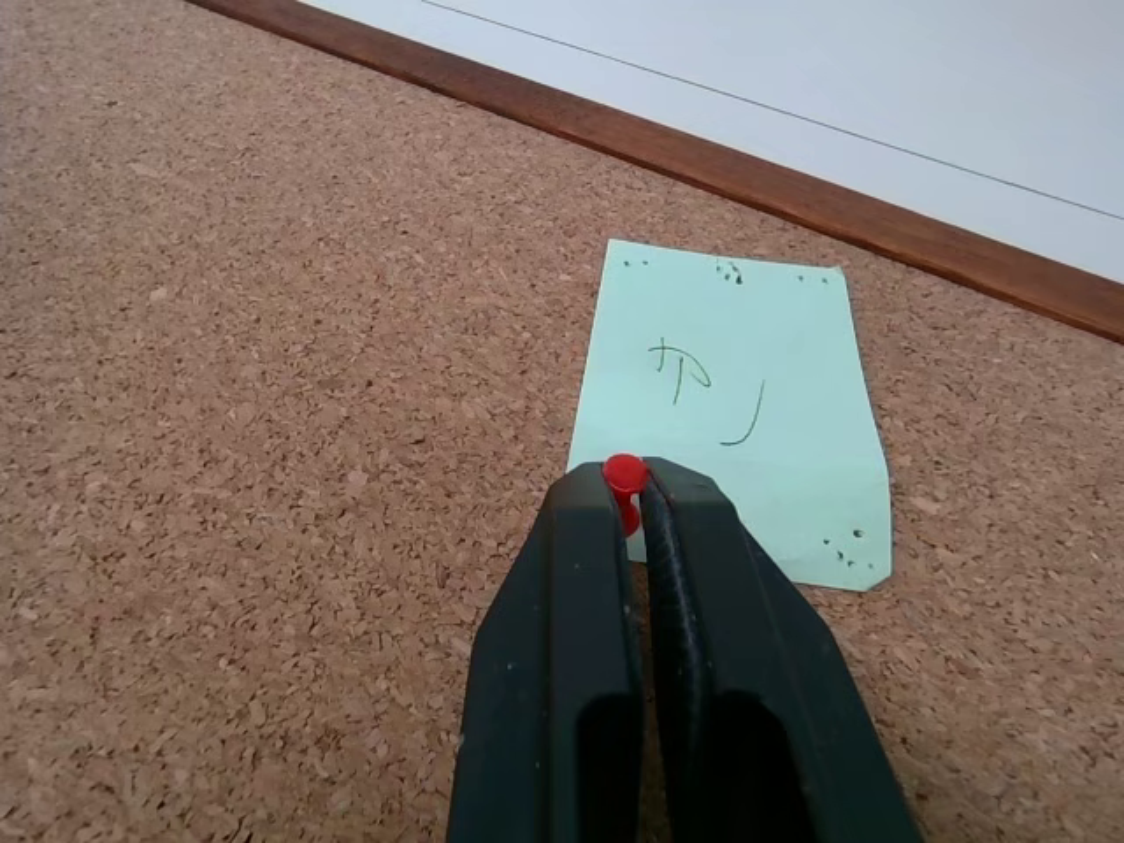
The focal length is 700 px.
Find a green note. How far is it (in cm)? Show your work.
Location: (724, 369)
Endpoints: (581, 395), (877, 433)
Span in pixels = √((877 - 581)² + (433 - 395)²) = 298 px
True span ≈ 5.2 cm
Depth = focal length · true span / span in pixels = 700 · 5.2 / 298 = 12.2 cm
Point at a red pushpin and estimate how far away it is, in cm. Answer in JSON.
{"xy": [626, 473], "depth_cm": 9.7}
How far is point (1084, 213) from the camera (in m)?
0.19
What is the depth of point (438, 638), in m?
0.09
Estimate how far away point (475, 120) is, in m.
0.18
